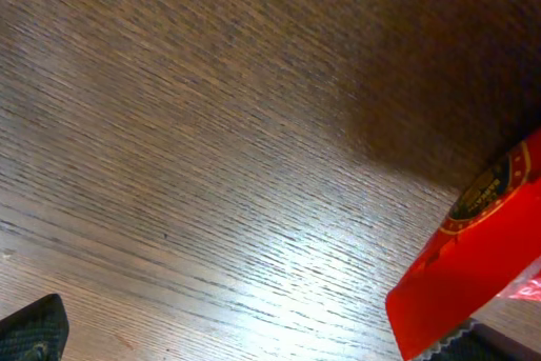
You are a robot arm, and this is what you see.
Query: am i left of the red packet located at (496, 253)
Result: Yes.
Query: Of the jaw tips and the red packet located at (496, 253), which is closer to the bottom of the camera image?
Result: The jaw tips.
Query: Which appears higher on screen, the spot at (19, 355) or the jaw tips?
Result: The jaw tips.
